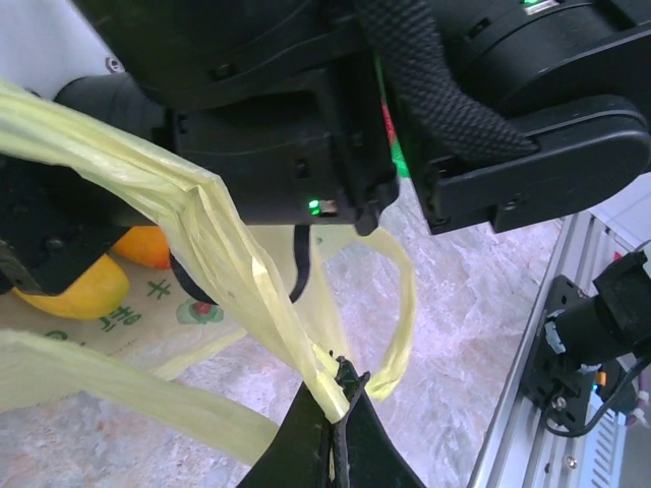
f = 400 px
| the stretched handle seen at (229, 254) or pixel (537, 434) in front | The stretched handle seen at (229, 254) |
| depth to pixel (342, 104) | 3.8 inches |
| pixel (648, 207) observed depth | 23.7 inches |
| depth gap pixel (68, 443) vs pixel (347, 418) | 6.4 inches |
| pixel (183, 327) z distance from camera | 11.3 inches |
| depth at pixel (462, 35) | 4.1 inches |
